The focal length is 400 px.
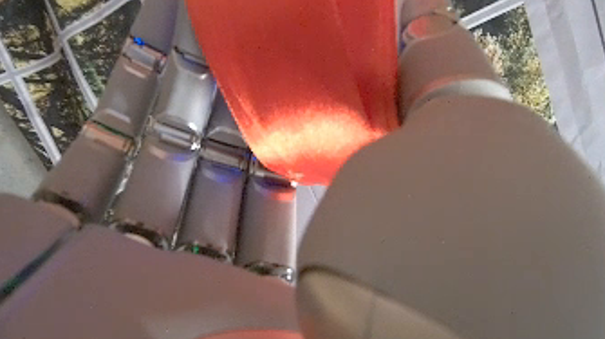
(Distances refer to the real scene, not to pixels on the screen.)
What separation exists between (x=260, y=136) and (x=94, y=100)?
0.507 meters

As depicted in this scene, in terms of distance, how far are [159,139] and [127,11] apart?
0.456 meters

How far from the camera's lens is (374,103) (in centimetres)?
8.9

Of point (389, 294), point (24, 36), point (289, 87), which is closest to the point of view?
point (389, 294)

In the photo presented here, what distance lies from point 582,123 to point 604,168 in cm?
5.6

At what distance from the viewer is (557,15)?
430 millimetres

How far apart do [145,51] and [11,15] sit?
1.851 feet

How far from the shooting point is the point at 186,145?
4.21 inches

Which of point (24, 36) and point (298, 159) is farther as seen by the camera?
point (24, 36)

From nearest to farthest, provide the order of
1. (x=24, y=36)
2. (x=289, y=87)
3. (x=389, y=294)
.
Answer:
(x=389, y=294) < (x=289, y=87) < (x=24, y=36)

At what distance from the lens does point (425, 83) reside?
83mm

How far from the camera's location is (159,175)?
0.102 metres

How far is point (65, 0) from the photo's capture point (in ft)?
1.601

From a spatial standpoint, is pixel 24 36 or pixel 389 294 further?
pixel 24 36

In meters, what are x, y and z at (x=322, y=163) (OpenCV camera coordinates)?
(0.004, -0.002, 0.100)

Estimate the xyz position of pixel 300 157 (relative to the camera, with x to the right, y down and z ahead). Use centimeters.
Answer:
(-0.1, -0.3, 10.1)

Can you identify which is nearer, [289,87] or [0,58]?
[289,87]

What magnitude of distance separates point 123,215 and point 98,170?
0.041 feet

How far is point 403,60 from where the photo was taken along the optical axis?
0.091m

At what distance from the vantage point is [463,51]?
0.281 feet

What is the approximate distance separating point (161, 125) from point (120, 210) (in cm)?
2.3

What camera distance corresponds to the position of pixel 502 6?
0.433 metres

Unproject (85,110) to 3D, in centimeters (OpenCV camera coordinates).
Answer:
(-30.2, -7.5, 52.7)
